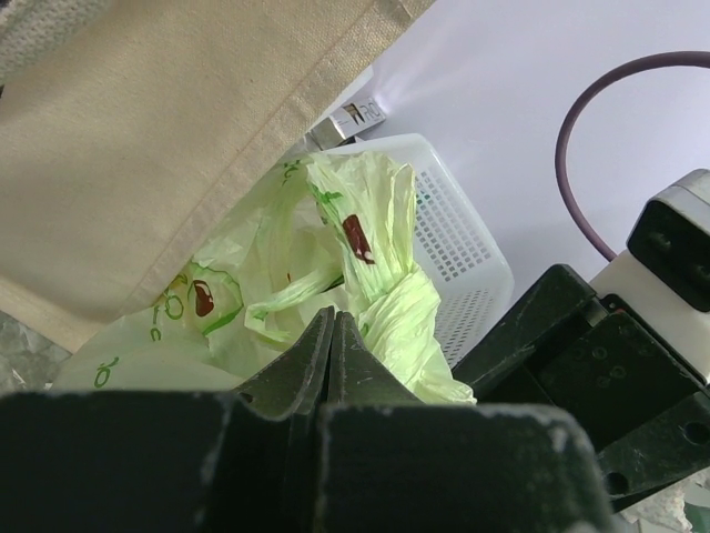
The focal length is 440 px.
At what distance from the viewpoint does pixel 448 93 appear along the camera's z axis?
70.1 centimetres

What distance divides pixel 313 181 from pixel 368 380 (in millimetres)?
108

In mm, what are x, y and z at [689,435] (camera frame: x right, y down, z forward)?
(121, 60, 155)

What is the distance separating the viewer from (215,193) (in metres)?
0.198

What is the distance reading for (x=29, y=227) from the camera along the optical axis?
0.210 m

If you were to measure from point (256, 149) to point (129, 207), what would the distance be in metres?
0.074

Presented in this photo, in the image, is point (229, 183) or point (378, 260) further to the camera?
point (229, 183)

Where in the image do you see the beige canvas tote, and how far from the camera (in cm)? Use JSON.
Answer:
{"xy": [166, 144], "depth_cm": 18.2}

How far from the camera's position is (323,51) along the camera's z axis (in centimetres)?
15.3

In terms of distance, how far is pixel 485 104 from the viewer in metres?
0.687

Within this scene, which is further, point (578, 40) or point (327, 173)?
point (578, 40)

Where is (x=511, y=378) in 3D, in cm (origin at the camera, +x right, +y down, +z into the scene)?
(7.6, 5.2, 20.6)

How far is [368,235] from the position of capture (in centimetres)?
16.9

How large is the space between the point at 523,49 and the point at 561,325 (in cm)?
58.9

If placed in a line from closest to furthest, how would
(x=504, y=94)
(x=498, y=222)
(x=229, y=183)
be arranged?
(x=229, y=183) → (x=504, y=94) → (x=498, y=222)

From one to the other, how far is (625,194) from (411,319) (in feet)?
2.147

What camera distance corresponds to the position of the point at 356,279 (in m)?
0.163

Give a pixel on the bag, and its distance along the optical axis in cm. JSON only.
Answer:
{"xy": [366, 255], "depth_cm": 16.6}

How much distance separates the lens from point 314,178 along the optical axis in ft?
0.577
